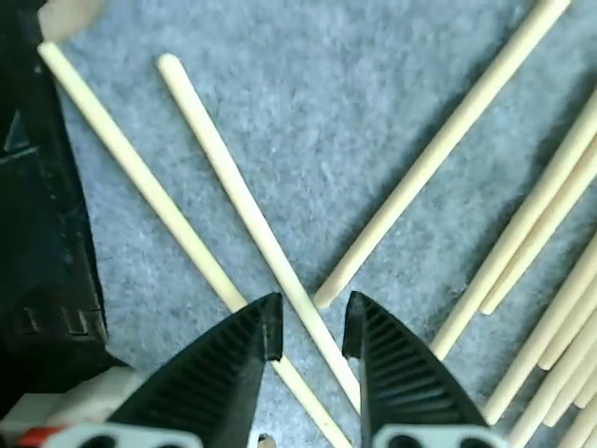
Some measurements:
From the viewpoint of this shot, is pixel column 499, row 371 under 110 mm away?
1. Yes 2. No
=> 2
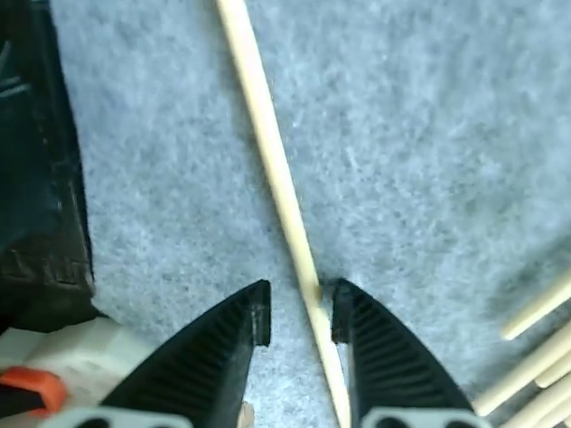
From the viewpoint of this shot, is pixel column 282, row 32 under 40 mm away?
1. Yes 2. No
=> 2
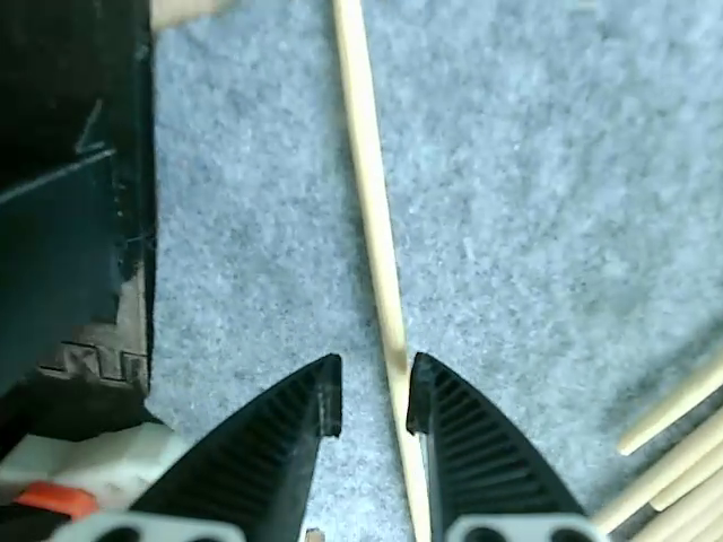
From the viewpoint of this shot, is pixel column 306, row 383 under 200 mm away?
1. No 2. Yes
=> 2
